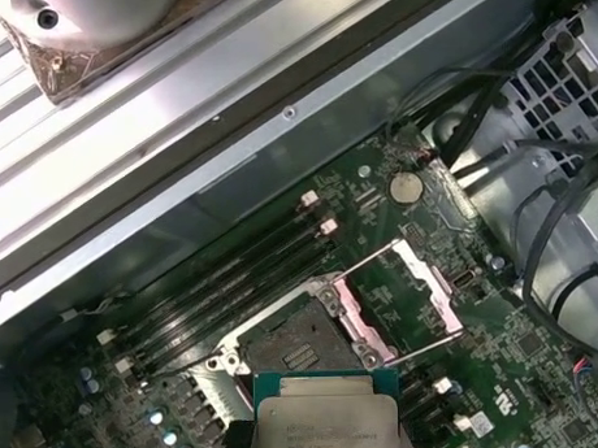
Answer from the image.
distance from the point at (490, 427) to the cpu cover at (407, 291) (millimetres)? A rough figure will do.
97

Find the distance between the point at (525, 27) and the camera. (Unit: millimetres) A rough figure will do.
321

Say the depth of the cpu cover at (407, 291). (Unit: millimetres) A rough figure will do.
319

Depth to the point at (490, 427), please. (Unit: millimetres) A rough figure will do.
308

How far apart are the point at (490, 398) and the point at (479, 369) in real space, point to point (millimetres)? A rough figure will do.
19

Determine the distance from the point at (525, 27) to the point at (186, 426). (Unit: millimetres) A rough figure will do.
323

